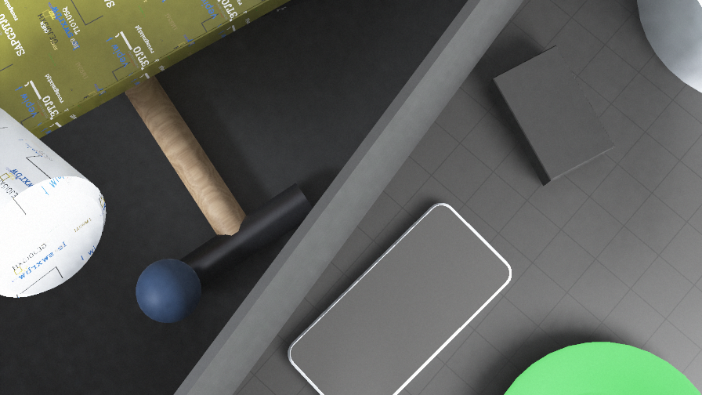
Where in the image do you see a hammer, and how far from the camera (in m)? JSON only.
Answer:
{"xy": [214, 192], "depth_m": 0.588}

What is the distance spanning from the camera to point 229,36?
630mm

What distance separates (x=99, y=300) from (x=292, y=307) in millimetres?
146

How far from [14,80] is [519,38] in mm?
358

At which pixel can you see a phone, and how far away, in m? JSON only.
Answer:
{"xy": [402, 309], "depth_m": 0.593}

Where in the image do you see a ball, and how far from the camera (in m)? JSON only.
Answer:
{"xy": [168, 291], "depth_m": 0.536}

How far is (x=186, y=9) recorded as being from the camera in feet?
1.725

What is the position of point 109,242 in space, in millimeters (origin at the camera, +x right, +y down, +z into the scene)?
(-177, 33, 610)

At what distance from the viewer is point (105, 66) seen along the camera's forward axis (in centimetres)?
51.7

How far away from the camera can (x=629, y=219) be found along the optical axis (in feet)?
1.990

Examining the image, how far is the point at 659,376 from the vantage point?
57.4 cm

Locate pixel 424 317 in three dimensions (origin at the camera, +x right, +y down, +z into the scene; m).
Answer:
(0.052, 0.086, 0.592)

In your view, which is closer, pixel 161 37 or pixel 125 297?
pixel 161 37

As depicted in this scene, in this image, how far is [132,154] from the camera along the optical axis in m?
0.619

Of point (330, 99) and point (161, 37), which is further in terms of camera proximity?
point (330, 99)

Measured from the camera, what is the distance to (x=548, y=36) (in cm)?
62.7

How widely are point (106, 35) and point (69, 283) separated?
0.192 meters

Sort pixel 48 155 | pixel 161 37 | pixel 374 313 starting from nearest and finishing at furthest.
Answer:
1. pixel 48 155
2. pixel 161 37
3. pixel 374 313

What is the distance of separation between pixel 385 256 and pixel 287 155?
10.4cm

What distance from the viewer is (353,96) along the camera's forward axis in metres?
0.621
